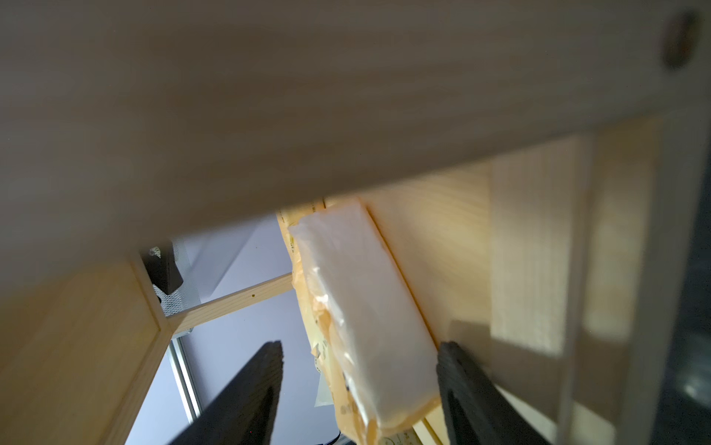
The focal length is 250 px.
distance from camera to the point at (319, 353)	0.15 meters
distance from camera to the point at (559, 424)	0.07 meters
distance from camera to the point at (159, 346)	0.23 meters
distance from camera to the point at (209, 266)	0.69 meters
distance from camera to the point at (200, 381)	0.68 meters
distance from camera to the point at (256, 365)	0.08 meters
